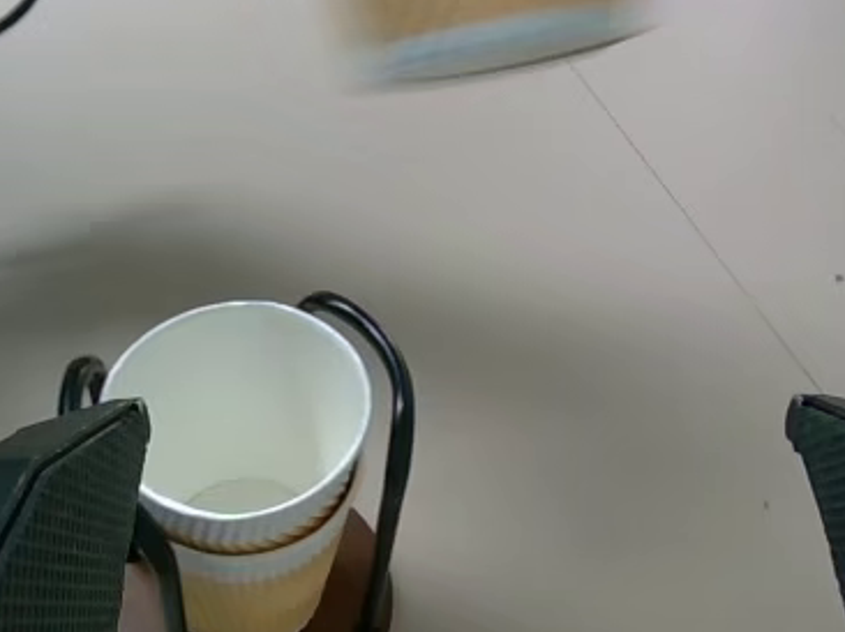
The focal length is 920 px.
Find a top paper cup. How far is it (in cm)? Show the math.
Pixel: (255, 390)
Edge pixels: (208, 307), (290, 540)
Apparent size = sqrt((290 - 208)^2 + (540 - 307)^2) = 247 px
True size ≈ 6.9 cm
Distance from the camera = focal length * true size / apparent size = 920 * 6.9 / 247 = 25.7 cm
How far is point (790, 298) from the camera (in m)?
0.46
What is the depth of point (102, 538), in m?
0.09
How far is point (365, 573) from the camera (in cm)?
33.0
